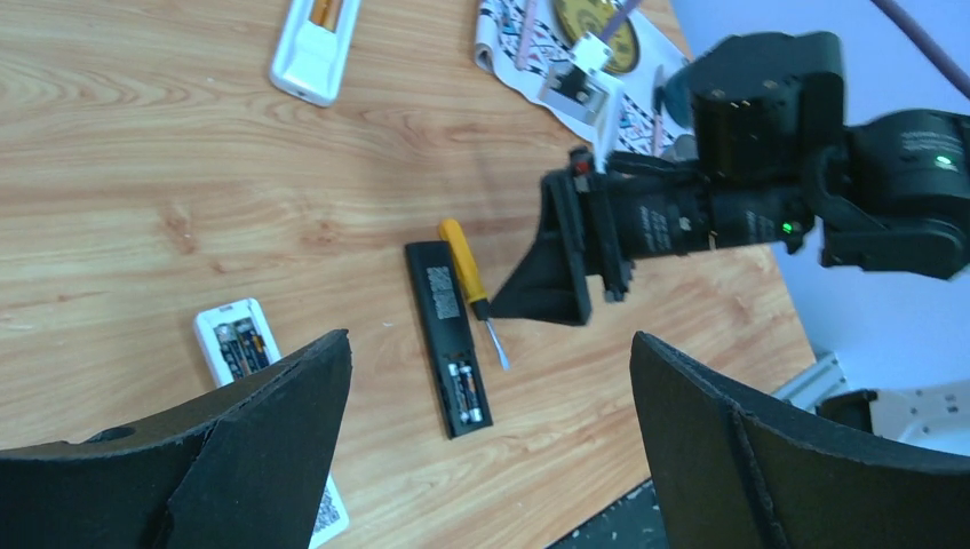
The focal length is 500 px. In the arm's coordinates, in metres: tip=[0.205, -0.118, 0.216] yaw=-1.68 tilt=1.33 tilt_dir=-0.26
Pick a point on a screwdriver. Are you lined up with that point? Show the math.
Screwdriver: pixel (450, 229)
Going straight down, the gripper lands at: (308, 413)
Gap right in the picture ≈ 0.087 m
Gap up in the picture ≈ 0.153 m
Picture right, in the arm's axes = (cos(yaw), sin(yaw)) = (cos(-1.68), sin(-1.68)) = (-0.109, -0.994)
Picture up, in the arm's axes = (-sin(yaw), cos(yaw)) = (0.994, -0.109)
Move = gap right × picture right + gap up × picture up = 0.087 × (-0.109, -0.994) + 0.153 × (0.994, -0.109) = (0.143, -0.103) m
Goal = tip + move = (0.205, -0.118) + (0.143, -0.103) = (0.348, -0.221) m
Distance to move = √(0.143² + (-0.103)²) = 0.176 m
Lined up (within 0.02 m)? 0.176 ≥ 0.02, so no
